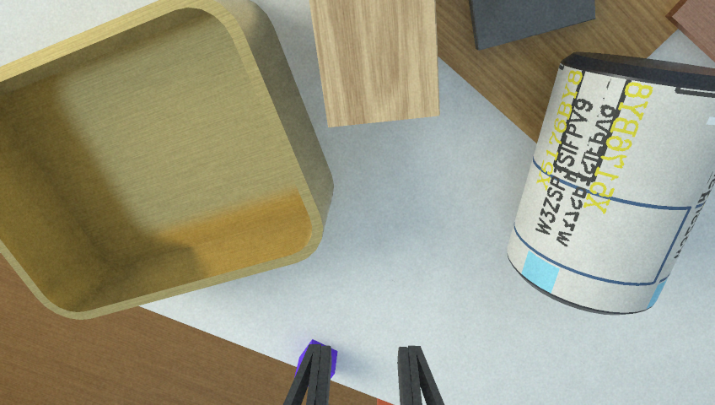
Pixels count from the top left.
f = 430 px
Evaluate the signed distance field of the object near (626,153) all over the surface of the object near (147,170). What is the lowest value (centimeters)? about 10 cm
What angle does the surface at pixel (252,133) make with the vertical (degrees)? about 90 degrees
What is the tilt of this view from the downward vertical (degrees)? about 25 degrees
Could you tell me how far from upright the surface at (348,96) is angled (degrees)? about 90 degrees
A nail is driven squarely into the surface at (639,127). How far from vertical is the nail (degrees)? about 25 degrees
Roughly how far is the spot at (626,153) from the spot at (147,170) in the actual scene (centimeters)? about 25 cm
